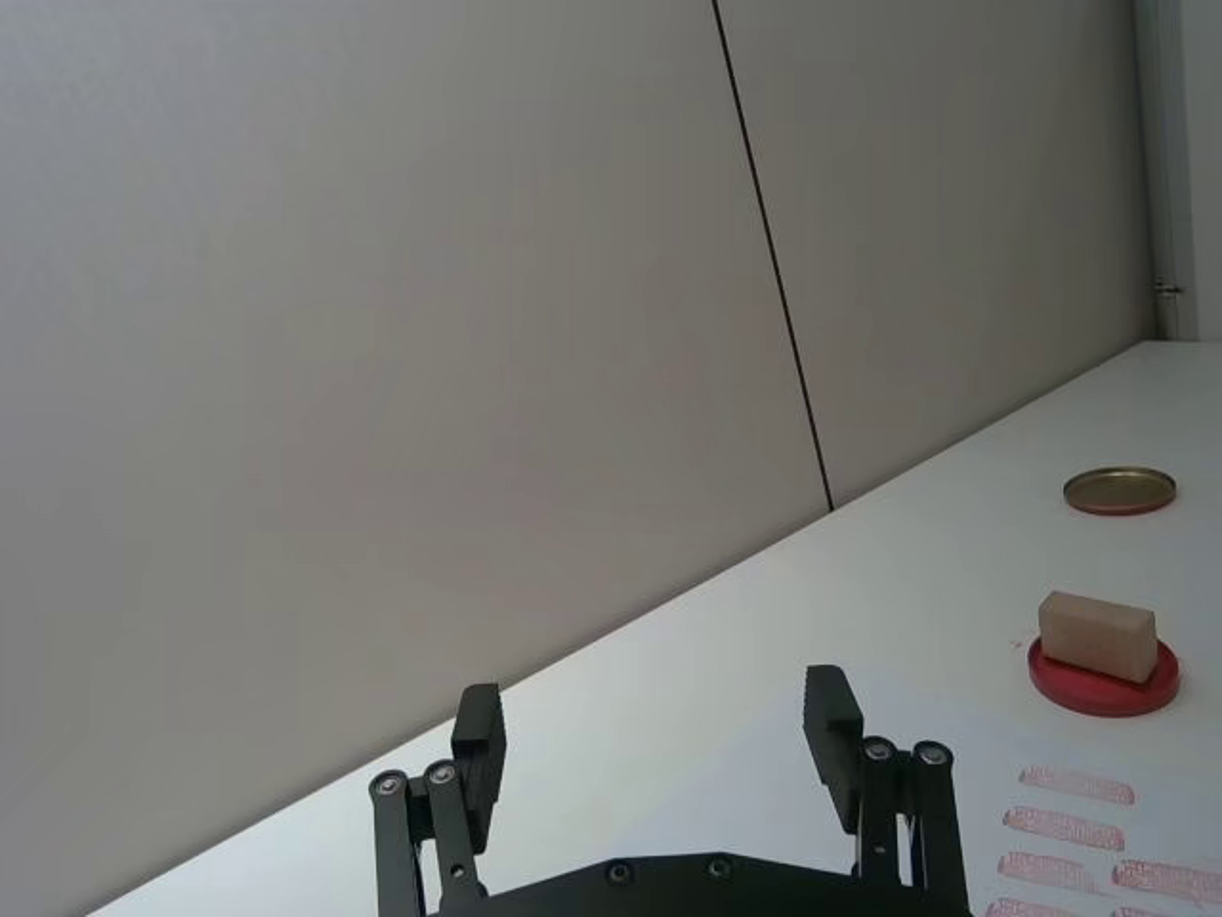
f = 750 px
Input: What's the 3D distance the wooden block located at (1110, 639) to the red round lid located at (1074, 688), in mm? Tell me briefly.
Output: Around 33 mm.
